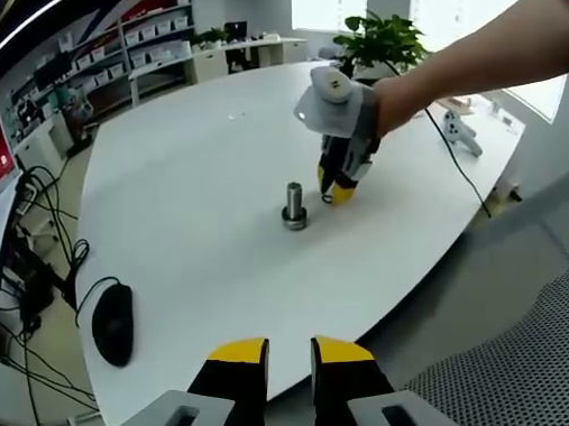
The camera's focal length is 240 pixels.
The depth of the potted plant at (384, 39) is 73.0 cm.
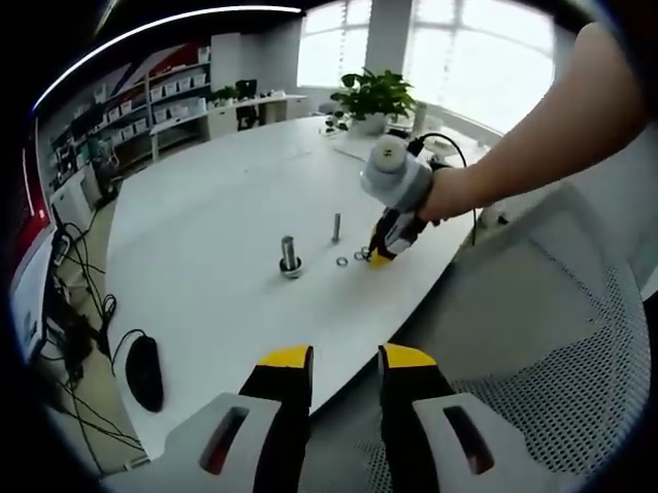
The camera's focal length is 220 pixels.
The depth of the potted plant at (372, 97) is 81.0 cm.
